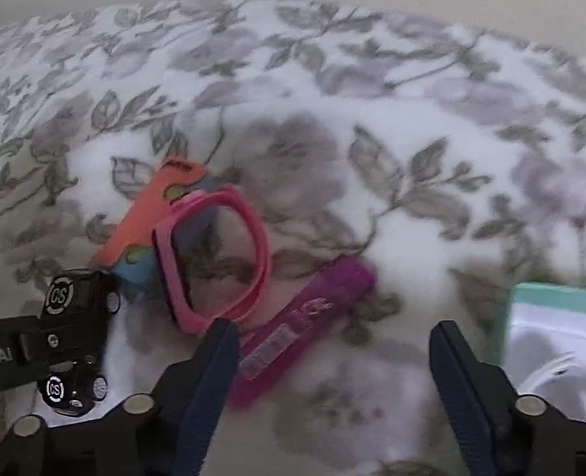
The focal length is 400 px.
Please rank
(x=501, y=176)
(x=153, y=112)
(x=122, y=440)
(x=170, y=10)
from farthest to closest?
(x=170, y=10) → (x=153, y=112) → (x=501, y=176) → (x=122, y=440)

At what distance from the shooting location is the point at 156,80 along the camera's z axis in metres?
0.29

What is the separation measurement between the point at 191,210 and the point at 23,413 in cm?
14.3

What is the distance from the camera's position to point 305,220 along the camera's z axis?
19.6cm

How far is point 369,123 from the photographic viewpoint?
0.22 metres

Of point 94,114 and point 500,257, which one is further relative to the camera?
point 94,114

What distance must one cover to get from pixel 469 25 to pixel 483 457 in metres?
0.32

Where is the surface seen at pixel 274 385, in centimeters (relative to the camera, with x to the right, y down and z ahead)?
(-0.8, 6.0, 15.8)

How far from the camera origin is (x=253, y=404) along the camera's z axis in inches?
6.08

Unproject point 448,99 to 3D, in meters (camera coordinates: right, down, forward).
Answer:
(0.096, -0.087, 0.228)

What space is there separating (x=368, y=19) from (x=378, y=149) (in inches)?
6.00

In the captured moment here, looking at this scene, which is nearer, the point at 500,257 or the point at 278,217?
the point at 500,257

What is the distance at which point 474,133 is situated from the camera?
0.684 feet

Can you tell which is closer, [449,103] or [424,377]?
[424,377]

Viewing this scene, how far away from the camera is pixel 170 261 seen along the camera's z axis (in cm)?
16.2

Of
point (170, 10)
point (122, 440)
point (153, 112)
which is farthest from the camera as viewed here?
point (170, 10)

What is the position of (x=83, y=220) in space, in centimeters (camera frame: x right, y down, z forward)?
(-12.7, -1.0, 22.1)

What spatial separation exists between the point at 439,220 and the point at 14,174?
0.30m

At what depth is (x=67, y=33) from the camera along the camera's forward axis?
1.274 feet

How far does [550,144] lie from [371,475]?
0.20 metres

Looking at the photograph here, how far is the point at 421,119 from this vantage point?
0.711 feet

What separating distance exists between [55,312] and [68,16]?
0.47 metres

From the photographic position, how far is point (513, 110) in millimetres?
216
